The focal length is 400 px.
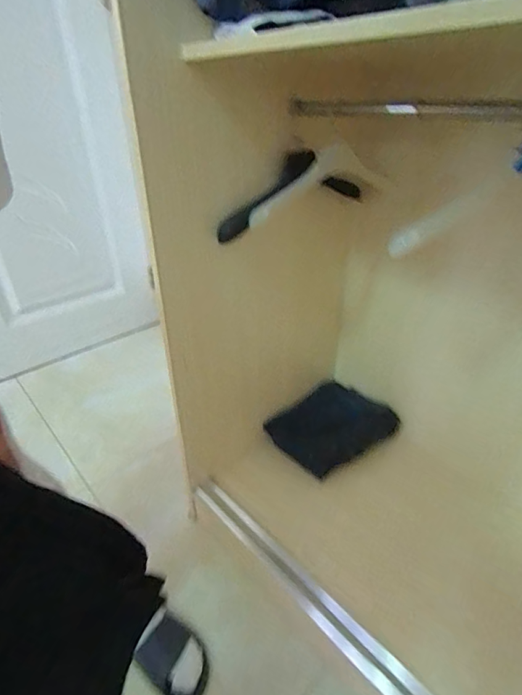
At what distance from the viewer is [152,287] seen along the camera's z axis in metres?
2.146

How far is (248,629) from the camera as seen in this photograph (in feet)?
3.076

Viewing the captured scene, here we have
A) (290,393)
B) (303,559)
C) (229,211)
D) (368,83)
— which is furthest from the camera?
(290,393)

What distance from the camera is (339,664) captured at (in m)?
0.884

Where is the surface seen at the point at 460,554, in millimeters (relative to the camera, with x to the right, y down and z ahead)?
(488, 506, 982)

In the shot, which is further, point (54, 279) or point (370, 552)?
point (54, 279)

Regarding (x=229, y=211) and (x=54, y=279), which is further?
(x=54, y=279)

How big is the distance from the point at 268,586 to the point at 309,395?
1.857ft

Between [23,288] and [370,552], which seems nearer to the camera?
[370,552]

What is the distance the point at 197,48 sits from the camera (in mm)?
631

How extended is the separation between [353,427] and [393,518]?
304 mm

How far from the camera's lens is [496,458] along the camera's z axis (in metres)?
1.100

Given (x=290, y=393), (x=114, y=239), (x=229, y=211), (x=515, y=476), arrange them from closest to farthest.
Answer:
1. (x=229, y=211)
2. (x=515, y=476)
3. (x=290, y=393)
4. (x=114, y=239)

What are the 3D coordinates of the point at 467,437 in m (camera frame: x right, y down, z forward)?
(0.592, 0.259, 1.150)

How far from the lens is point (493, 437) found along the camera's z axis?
3.623 ft

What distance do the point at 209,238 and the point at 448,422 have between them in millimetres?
899

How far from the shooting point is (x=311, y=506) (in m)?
1.078

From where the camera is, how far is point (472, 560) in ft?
3.175

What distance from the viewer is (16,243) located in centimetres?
174.4

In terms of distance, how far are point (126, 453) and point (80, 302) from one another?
917 mm

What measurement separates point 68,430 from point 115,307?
76.6 centimetres

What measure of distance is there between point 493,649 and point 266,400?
789 millimetres

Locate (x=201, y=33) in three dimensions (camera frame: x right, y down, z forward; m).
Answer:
(-0.096, -0.505, 0.638)
